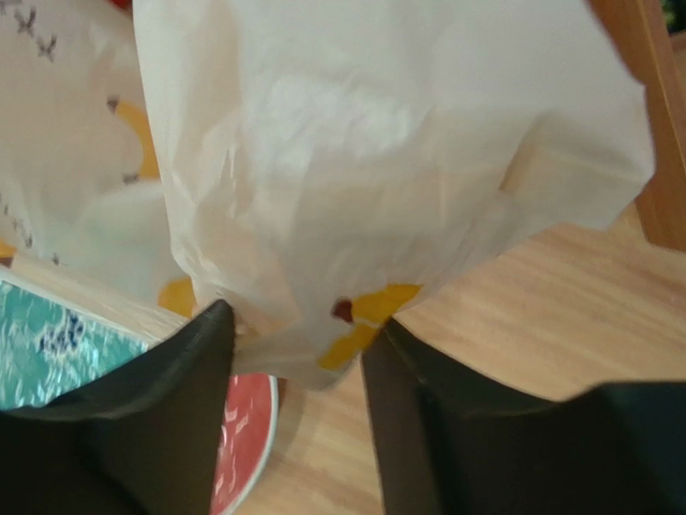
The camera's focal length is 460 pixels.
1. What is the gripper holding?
It is holding a thin, whitish sheet-like item with yellow printed shapes.
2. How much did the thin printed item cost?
Can't tell from the photo.
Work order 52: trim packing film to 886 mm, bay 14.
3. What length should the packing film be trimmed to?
The packing film should be trimmed to 886 mm.
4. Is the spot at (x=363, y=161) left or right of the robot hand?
right
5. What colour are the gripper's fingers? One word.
Black
